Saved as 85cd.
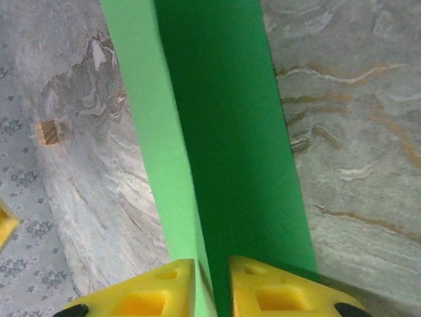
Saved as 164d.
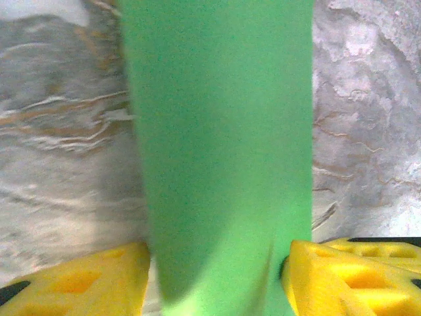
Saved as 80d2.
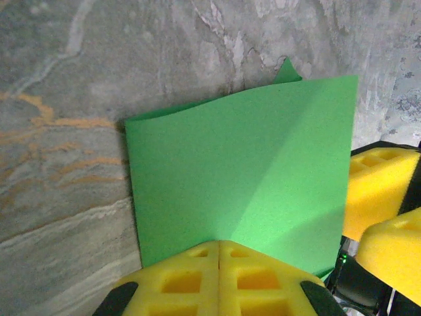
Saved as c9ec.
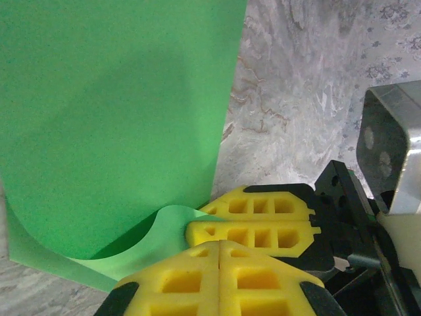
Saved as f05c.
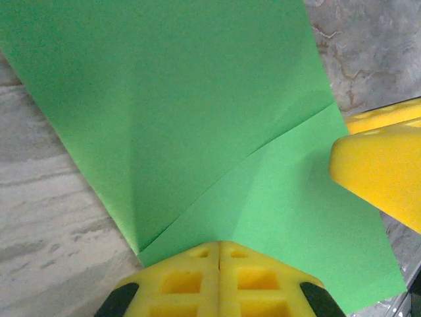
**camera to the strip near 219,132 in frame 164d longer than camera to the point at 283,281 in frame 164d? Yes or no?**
no

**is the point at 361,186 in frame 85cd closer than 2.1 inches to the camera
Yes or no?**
no

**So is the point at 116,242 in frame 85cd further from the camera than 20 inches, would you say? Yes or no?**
no

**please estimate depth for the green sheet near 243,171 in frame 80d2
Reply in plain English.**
I'd say 3.4 inches.

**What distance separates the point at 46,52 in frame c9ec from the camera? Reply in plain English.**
About 2.7 inches from the camera.

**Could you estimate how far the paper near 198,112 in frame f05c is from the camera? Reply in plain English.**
Depth: 3.1 inches.

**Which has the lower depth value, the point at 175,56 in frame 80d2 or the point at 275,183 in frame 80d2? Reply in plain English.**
Closer: the point at 175,56 in frame 80d2

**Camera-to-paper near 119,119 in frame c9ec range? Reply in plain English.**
It's about 3.7 inches away.

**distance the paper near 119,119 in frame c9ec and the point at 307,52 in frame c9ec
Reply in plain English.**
Best guess: 8.3 inches.

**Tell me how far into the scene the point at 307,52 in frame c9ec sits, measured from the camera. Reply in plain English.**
Maybe 9.5 inches.

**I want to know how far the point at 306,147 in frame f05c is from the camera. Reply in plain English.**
About 4.3 inches.

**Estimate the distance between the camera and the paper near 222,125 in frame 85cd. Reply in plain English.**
The camera is 3.5 inches from the paper near 222,125 in frame 85cd.

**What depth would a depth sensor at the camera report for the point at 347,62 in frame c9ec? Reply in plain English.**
Estimated at 15.9 inches.

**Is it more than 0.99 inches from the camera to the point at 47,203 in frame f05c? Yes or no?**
yes

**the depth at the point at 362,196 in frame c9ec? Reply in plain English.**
The camera is 5.6 inches from the point at 362,196 in frame c9ec.

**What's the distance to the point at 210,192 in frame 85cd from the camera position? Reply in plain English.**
Roughly 3.6 inches.

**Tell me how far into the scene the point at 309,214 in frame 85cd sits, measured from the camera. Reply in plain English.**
3.4 inches or so.

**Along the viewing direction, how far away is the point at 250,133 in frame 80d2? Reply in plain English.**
Around 3.3 inches.

